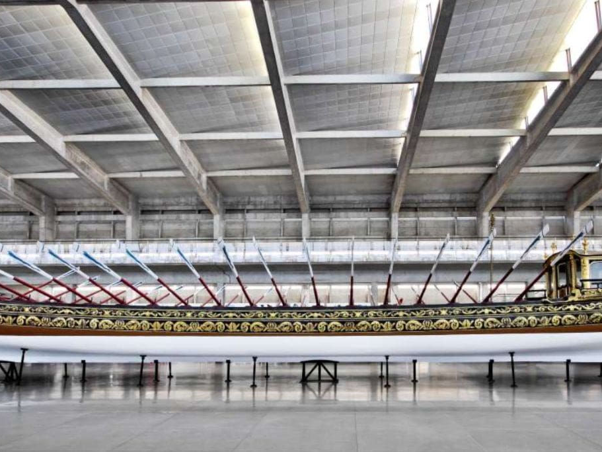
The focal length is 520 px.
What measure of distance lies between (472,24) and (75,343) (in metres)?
14.0

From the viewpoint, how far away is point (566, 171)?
25.6 meters

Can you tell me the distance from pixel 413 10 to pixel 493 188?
516 inches

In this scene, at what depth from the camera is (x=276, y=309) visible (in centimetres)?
948

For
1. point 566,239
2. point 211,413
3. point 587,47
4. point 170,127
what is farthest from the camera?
point 566,239

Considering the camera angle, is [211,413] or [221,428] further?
[211,413]

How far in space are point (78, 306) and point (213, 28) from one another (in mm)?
10072

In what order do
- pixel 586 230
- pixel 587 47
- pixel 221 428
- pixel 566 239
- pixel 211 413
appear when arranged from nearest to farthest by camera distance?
1. pixel 221 428
2. pixel 211 413
3. pixel 586 230
4. pixel 587 47
5. pixel 566 239

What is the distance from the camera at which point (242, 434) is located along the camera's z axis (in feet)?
18.1

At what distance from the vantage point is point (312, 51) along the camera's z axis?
1726 centimetres

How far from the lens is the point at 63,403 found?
26.0ft

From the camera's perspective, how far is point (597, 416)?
646cm

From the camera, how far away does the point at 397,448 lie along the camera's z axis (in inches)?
190

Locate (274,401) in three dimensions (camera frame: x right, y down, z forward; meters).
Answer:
(-0.41, 2.73, 8.17)

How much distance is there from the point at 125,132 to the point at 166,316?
15143 millimetres

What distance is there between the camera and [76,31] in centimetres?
1606

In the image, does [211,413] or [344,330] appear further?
[344,330]

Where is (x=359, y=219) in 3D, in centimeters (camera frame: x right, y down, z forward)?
(335, -38, 2980)

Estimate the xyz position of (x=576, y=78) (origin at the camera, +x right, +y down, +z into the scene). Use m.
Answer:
(9.17, -4.90, 17.40)

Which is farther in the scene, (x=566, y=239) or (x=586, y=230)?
(x=566, y=239)

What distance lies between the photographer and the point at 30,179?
2727cm

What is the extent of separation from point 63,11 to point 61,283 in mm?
10012

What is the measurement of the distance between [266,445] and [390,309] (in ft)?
16.0
